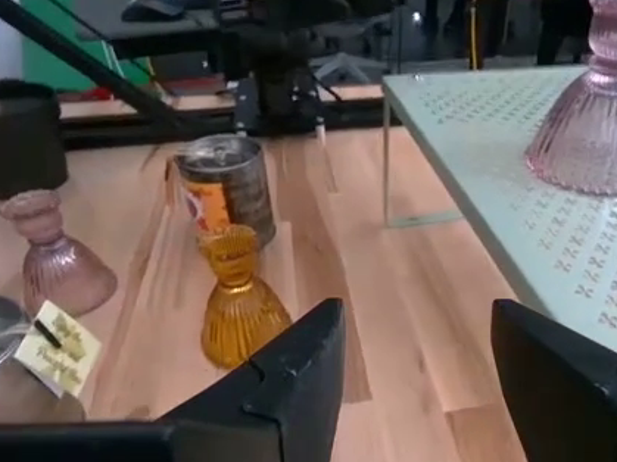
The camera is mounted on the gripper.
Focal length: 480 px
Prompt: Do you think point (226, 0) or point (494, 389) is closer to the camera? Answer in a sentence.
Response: The closer one is point (494, 389).

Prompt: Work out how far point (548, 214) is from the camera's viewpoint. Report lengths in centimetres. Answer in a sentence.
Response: Point (548, 214) sits about 21.8cm away.

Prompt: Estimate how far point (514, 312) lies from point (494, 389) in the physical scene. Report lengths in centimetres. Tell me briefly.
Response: Straight line: 25.8cm.

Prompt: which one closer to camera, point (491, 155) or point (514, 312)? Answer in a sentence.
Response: Point (514, 312) sits closer.

